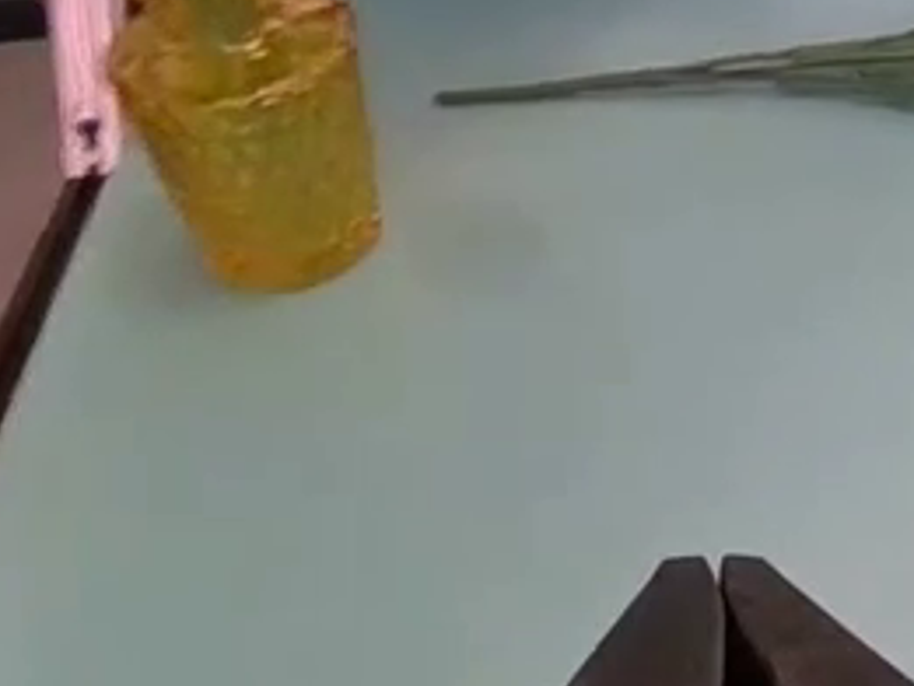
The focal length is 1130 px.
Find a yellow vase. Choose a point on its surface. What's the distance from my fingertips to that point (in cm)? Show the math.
Where the fingertips would meet: pixel (718, 611), depth ≈ 10.9 cm
Yellow vase: pixel (239, 78), depth ≈ 32.0 cm
Forward = object depth − fingertip depth = 32.0 − 10.9 = 21.1 cm
Right of the fingertips ≈ -11.6 cm
Down from the fingertips ≈ -11.5 cm
Total distance = √(forward² + right² + down²) = √(21.1² + (-11.6)² + (-11.5)²) = 26.7 cm
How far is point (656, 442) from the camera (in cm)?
30.9
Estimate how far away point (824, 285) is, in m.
0.347
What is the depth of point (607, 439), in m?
0.311
